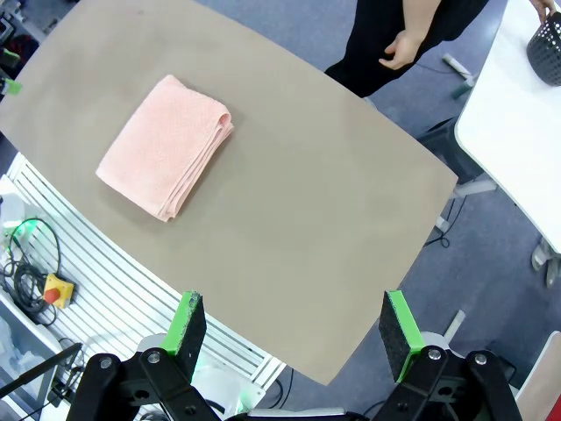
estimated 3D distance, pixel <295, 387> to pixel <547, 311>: 1.90m
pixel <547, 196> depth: 0.74m
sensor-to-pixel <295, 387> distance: 1.55m
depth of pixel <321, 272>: 0.67m
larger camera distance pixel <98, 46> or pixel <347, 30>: pixel <347, 30>
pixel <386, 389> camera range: 1.57m
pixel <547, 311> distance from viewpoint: 1.66m
